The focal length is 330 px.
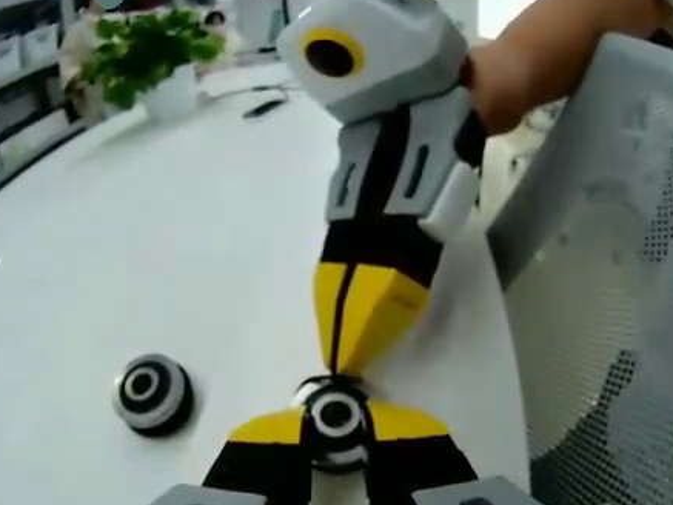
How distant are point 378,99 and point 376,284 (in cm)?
8.6

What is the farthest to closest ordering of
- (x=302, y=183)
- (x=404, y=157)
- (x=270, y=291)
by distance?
1. (x=302, y=183)
2. (x=270, y=291)
3. (x=404, y=157)

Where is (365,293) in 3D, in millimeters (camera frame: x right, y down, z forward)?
(12, 16, 129)

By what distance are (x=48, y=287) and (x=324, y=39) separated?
31.5 centimetres

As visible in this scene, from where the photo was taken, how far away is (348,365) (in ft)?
0.434

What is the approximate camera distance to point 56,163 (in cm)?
62.6

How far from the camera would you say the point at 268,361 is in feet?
0.541

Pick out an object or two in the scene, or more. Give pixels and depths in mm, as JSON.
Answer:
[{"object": "metal wheel", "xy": [338, 418], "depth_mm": 124}]

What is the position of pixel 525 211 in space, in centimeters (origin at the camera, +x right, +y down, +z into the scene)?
(14.3, -3.1, 21.9)

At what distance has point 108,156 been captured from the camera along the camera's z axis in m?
0.537

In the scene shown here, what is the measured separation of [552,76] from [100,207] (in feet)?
1.589

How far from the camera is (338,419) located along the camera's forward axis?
0.124 meters

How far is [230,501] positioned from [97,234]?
339 millimetres

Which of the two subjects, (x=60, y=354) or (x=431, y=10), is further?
(x=60, y=354)

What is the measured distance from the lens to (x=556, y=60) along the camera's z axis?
152 mm

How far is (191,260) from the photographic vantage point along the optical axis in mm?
237

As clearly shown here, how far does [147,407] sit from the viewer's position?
4.79 inches

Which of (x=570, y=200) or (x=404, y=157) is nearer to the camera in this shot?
(x=404, y=157)
